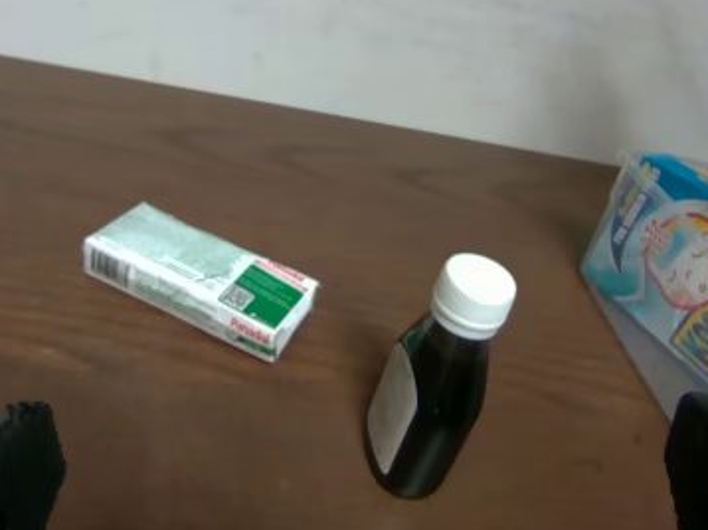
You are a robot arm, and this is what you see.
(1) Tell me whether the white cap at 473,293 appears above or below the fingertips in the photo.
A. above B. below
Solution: A
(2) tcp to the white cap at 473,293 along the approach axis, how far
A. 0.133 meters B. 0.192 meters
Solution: A
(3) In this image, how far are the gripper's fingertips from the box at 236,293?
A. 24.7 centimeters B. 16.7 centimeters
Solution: A
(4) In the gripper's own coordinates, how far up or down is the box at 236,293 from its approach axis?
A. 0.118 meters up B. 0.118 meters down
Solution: B
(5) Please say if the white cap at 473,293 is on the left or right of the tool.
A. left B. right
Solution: B
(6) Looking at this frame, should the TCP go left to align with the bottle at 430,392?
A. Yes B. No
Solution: B
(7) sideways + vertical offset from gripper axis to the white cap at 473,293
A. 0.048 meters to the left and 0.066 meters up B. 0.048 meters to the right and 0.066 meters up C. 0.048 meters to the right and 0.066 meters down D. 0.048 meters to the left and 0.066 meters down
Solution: C
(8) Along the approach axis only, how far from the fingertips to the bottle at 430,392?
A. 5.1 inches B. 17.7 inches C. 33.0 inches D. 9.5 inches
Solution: A
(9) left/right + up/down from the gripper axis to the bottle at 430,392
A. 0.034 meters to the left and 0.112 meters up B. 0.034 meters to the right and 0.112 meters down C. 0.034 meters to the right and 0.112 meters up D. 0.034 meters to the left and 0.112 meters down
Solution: B
